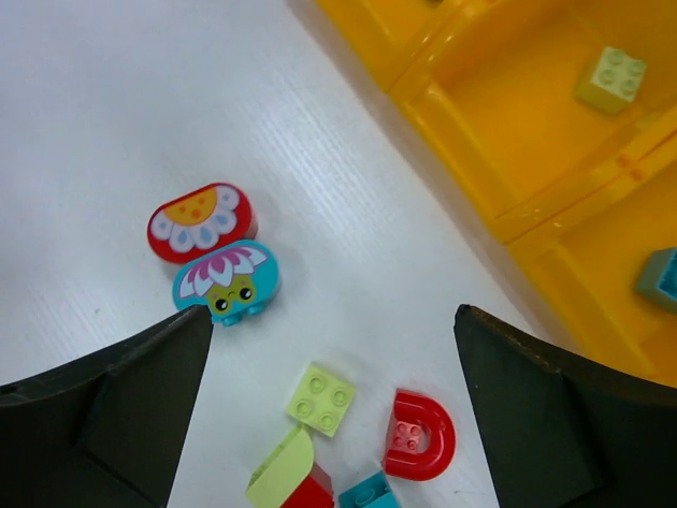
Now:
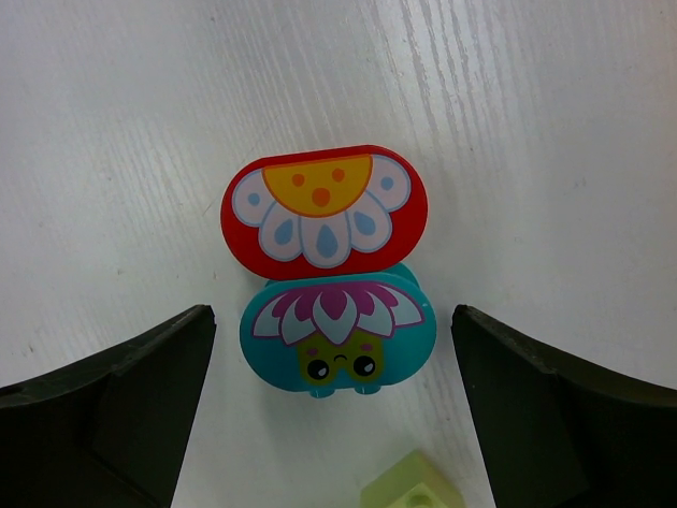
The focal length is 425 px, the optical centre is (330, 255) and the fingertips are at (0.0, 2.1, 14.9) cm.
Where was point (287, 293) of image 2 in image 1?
[192, 268]
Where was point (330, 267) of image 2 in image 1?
[211, 247]
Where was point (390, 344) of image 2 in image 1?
[255, 276]
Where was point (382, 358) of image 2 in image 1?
[253, 285]
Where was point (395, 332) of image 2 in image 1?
[255, 269]
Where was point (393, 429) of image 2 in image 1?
[288, 341]
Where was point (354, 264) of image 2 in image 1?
[222, 241]
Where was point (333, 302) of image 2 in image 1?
[218, 264]
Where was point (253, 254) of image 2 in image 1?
[169, 253]
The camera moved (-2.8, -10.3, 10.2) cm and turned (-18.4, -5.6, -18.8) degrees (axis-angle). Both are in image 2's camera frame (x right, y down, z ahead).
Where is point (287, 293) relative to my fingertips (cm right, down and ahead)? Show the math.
In image 1: (192, 268)
Lens distortion: small
Without the rotation = (192, 268) rotated by (18.4, 5.6, 18.8) degrees = (256, 91)
Parallax in y = 91 - 293 = -202 px
Pixels from centre = 91 - 255 = -164 px
Depth = (focal length · move down - pixels from centre · move ahead) / parallax = (425 · (-10.3) - (-164) · 10.2) / (-202) = (-4377.5 - (-1672.8)) / (-202) = -2704.7 / (-202) = 13.4 cm
Right of the camera = (x - centre x) · depth / focal length = (287 - 330) · 13.4 / 425 = -1.4 cm
Down from the camera = (y - centre y) · depth / focal length = (293 - 255) · 13.4 / 425 = 1.2 cm
From the fingertips = (right, down, depth) - fingertips = (-1.4, 1.2, 13.4) - (0.0, 2.1, 14.9) = (-1.4, -0.9, -1.5) cm
Would the fingertips close on that exact spot? maybe
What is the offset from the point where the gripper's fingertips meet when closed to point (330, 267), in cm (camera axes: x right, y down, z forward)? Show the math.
In image 1: (211, 247)
Lens distortion: small
Without the rotation = (211, 247) rotated by (18.4, 5.6, 18.8) degrees = (280, 75)
Parallax in y = 75 - 267 = -192 px
Pixels from centre = 75 - 255 = -180 px
Depth = (focal length · move down - pixels from centre · move ahead) / parallax = (425 · (-10.3) - (-180) · 10.2) / (-192) = (-4377.5 - (-1836)) / (-192) = -2541.5 / (-192) = 13.2 cm
Right of the camera = (x - centre x) · depth / focal length = (330 - 330) · 13.2 / 425 = 0.0 cm
Down from the camera = (y - centre y) · depth / focal length = (267 - 255) · 13.2 / 425 = 0.4 cm
From the fingertips = (right, down, depth) - fingertips = (0.0, 0.4, 13.2) - (0.0, 2.1, 14.9) = (0.0, -1.7, -1.7) cm
Would the fingertips close on that exact spot? no
